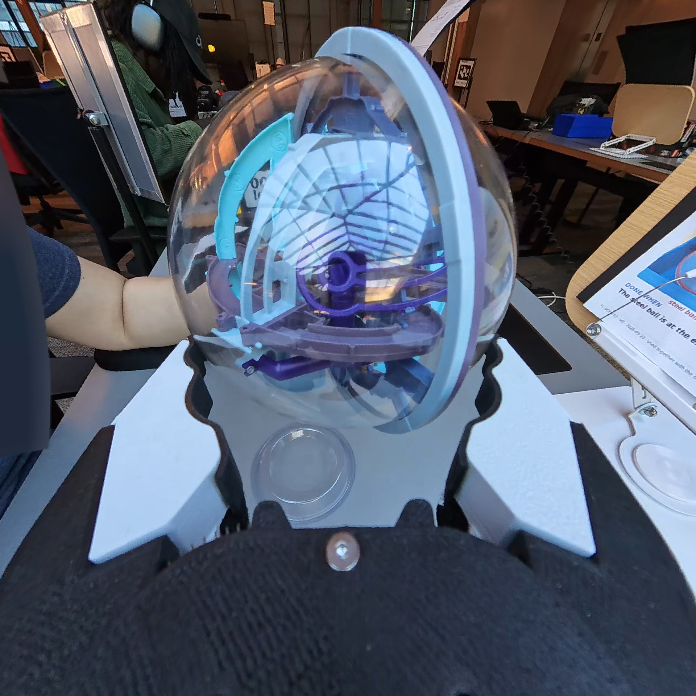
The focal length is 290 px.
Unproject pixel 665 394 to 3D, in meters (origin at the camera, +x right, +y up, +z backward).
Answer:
(0.245, -0.036, -0.225)

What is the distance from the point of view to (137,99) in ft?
2.512

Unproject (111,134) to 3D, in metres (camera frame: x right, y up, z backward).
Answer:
(-0.525, 0.474, -0.648)

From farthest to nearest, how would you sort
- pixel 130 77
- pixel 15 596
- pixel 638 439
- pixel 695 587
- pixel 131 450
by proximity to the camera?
pixel 130 77, pixel 638 439, pixel 695 587, pixel 131 450, pixel 15 596

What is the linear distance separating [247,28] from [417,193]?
750.1 centimetres

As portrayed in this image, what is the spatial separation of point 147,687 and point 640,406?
49.6 cm

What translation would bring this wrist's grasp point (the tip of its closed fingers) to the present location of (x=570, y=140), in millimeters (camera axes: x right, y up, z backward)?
(1318, 1215, -1578)

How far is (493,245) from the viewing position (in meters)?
0.095

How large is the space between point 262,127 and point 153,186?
2.506ft

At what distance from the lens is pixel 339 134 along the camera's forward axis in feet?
0.296

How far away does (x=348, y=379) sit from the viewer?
4.08 inches

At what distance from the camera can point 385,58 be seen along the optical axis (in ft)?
0.277

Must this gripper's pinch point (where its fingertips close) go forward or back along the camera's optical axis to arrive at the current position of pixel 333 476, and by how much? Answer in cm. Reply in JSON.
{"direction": "forward", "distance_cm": 16.0}

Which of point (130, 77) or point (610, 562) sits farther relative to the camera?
point (130, 77)

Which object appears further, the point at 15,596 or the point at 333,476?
the point at 333,476

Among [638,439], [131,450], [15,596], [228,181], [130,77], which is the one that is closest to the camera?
[15,596]

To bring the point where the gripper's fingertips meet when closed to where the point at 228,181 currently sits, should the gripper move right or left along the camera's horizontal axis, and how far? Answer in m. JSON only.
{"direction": "left", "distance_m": 0.039}

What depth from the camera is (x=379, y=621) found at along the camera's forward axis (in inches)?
1.68

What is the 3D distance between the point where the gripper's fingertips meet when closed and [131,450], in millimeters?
104

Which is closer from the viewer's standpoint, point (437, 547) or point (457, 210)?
point (437, 547)

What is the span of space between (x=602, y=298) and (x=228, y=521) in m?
0.421

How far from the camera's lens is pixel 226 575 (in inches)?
1.86

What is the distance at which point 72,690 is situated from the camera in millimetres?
37

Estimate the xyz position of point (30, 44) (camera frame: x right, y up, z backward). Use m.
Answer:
(-4.245, 4.061, -3.902)

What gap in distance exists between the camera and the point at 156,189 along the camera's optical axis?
66.5 cm

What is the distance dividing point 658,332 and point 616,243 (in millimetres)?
103

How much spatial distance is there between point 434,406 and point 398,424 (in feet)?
0.059
